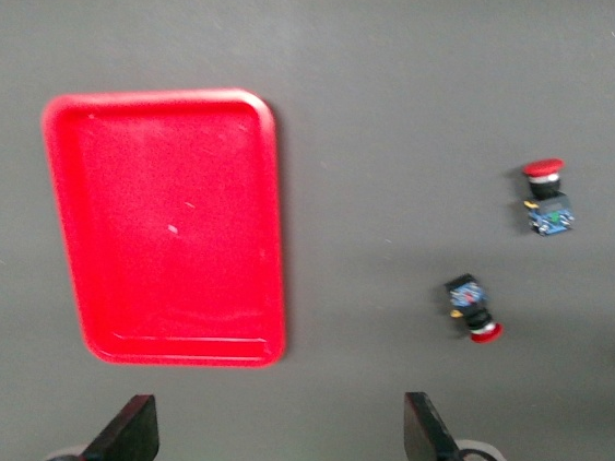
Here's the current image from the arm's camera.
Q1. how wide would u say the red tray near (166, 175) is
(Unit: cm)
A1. 27.0 centimeters

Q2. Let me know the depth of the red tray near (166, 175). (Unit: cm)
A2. 50.9 centimeters

